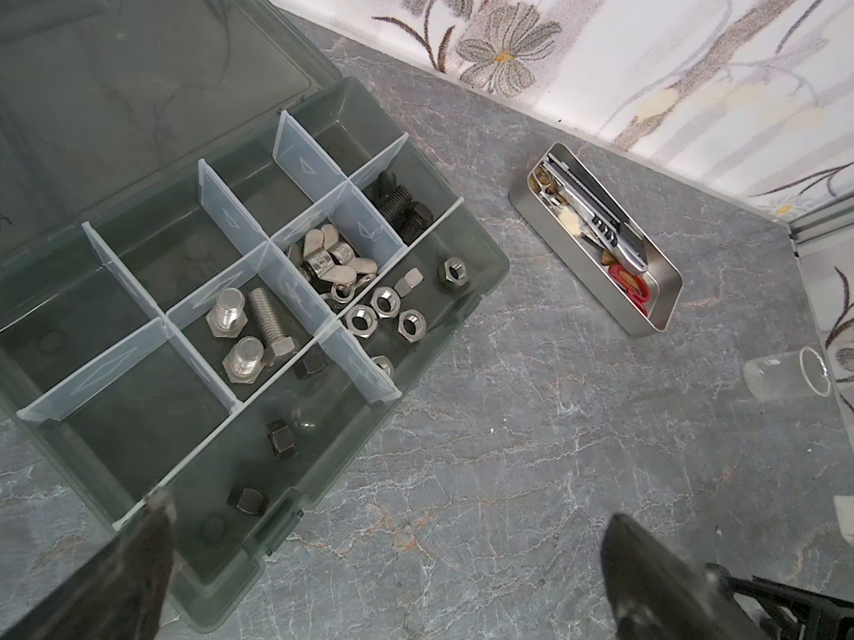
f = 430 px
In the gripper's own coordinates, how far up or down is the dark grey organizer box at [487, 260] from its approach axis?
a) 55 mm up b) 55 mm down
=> b
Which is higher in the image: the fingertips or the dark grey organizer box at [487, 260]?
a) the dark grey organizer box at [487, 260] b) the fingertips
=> a
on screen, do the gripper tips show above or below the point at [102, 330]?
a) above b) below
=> b
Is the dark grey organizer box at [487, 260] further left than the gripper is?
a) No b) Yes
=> a
